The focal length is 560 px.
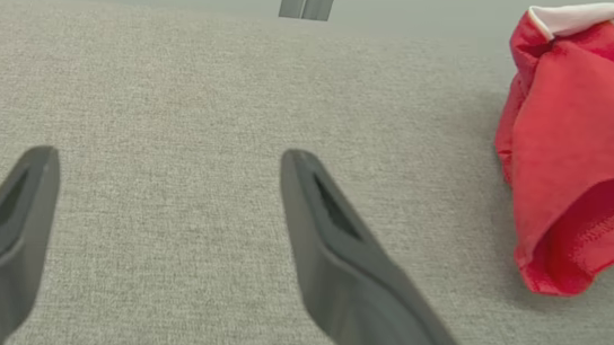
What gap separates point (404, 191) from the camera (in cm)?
31.3

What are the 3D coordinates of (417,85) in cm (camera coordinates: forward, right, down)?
(41.7, 7.5, -6.3)

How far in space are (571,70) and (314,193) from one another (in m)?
0.250

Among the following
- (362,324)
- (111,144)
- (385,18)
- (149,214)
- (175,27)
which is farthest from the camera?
(385,18)

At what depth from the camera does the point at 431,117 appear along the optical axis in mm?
381

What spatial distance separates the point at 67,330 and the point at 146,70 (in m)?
0.200

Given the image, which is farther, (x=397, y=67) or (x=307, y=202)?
(x=397, y=67)

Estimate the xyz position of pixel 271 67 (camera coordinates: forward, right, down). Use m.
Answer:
(0.394, -0.024, -0.075)

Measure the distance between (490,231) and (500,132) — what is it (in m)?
0.067

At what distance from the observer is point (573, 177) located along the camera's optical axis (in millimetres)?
259

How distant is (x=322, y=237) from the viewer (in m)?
0.087

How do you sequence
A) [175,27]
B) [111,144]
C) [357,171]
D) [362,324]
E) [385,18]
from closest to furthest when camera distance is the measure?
[362,324]
[111,144]
[357,171]
[175,27]
[385,18]

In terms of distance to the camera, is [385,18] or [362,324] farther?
[385,18]

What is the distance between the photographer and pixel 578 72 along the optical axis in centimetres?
30.1

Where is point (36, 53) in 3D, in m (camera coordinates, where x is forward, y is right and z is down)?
(0.341, -0.180, -0.081)

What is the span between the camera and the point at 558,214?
0.251 meters

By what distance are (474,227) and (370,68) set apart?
6.45 inches

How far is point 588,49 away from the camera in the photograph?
0.318m

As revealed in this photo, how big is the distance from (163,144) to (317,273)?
0.726 ft

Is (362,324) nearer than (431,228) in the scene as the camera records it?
Yes

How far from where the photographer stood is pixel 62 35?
0.370m

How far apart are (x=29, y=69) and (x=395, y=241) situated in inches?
9.41

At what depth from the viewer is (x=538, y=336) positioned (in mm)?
264
